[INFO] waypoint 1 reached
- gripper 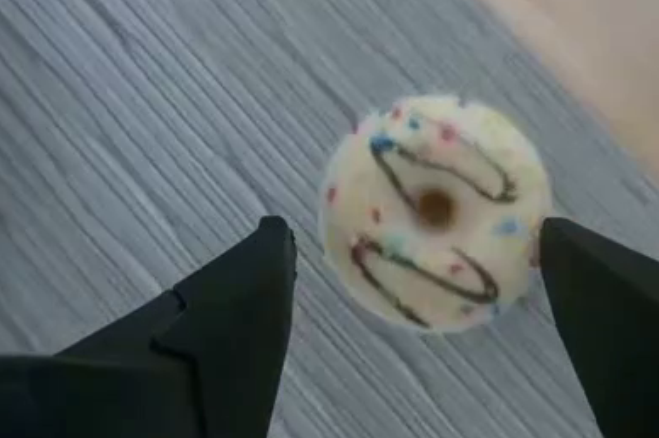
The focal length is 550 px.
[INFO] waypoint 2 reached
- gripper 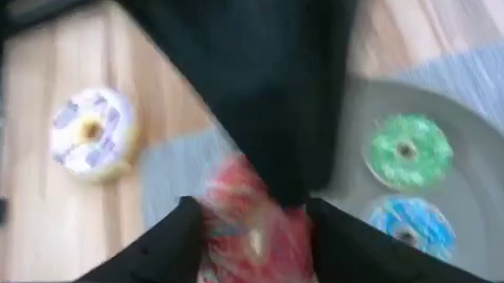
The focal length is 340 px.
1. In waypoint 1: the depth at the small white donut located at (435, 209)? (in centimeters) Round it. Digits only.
11
